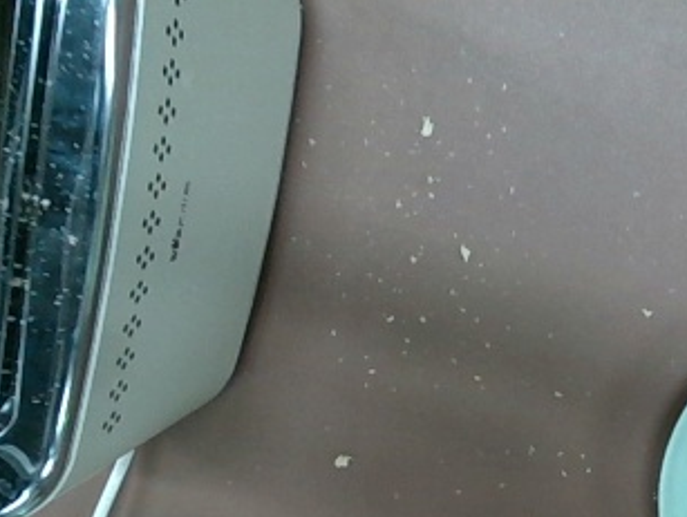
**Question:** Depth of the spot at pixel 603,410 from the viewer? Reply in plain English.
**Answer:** It's about 43.6 centimetres away.

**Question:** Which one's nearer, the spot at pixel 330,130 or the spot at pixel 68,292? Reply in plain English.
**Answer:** Closer: the spot at pixel 68,292

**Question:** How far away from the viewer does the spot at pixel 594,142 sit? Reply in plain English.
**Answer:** Maybe 42.4 centimetres.

